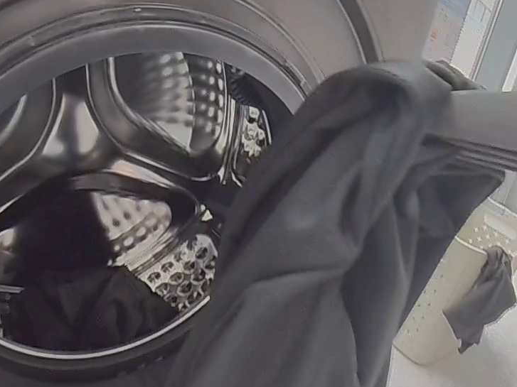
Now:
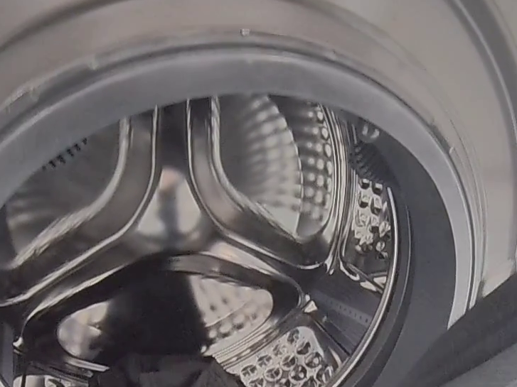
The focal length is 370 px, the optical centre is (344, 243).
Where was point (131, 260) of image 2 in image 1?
[36, 184]
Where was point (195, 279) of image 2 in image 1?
[97, 196]
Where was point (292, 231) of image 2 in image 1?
[186, 146]
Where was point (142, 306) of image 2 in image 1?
[50, 228]
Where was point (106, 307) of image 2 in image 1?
[16, 231]
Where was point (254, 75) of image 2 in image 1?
[145, 40]
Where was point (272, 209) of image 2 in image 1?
[166, 126]
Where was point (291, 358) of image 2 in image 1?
[191, 262]
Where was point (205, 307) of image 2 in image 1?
[109, 222]
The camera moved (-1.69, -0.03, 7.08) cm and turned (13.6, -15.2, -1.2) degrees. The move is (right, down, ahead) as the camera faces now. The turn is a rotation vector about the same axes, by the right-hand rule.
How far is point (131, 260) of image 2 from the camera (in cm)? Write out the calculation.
In image 1: (36, 184)
Lens distortion: too large to triangulate
Depth by eye ≈ 39.9 cm
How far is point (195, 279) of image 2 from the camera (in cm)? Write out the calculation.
In image 1: (97, 196)
Lens distortion: too large to triangulate
Depth by eye ≈ 47.0 cm
